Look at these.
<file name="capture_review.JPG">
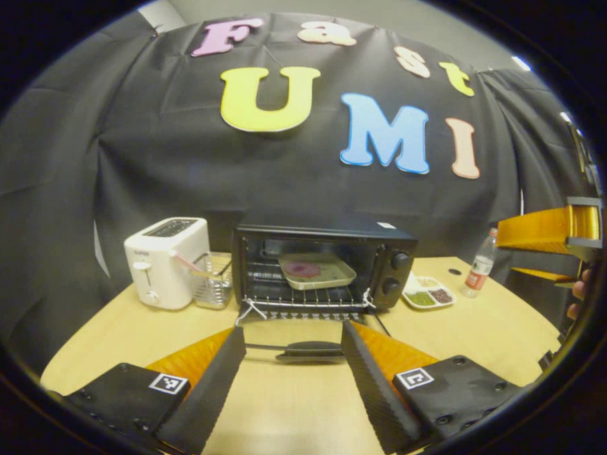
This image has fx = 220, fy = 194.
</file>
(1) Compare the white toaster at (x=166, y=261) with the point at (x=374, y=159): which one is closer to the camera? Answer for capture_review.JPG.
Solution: white toaster at (x=166, y=261)
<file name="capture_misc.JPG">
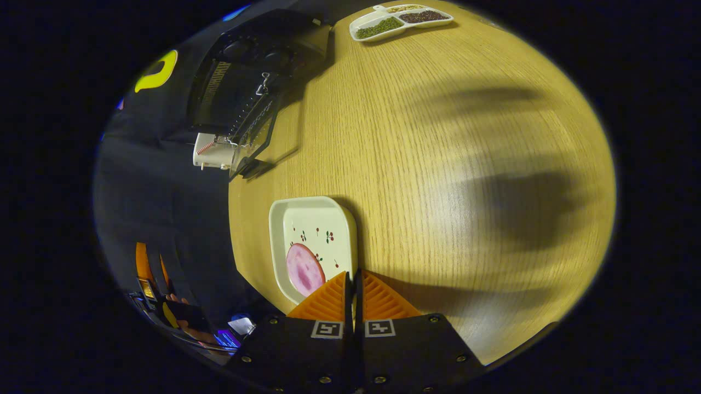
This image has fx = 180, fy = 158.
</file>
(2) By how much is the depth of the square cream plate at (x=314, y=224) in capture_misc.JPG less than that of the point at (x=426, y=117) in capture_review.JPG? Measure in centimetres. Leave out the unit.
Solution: 49.9
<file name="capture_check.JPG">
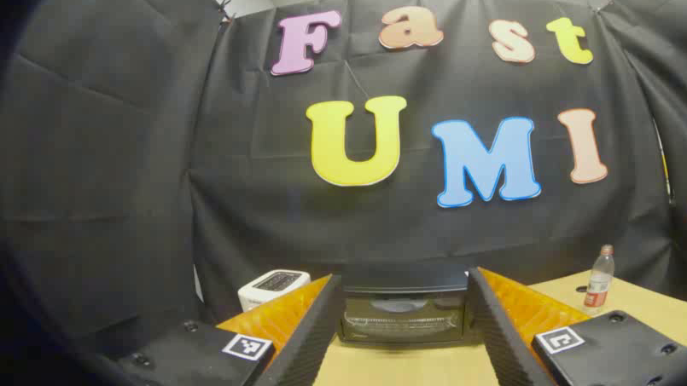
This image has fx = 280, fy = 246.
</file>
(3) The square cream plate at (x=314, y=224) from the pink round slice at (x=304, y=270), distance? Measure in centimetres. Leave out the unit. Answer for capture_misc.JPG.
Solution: 6.4
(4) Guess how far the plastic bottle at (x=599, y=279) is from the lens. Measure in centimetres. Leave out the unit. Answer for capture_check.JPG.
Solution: 42.0
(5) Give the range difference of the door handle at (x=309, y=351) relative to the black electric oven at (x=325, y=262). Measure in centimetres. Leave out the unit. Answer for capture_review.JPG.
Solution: -25.1
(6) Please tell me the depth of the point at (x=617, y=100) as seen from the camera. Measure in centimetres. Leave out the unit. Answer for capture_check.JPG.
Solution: 65.8
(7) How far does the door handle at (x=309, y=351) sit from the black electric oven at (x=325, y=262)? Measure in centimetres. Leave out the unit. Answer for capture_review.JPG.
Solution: 28.7
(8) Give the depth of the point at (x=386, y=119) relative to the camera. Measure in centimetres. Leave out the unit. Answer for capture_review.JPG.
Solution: 67.1
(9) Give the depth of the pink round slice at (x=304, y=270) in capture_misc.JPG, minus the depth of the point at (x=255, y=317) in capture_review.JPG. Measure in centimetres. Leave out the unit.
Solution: -23.6
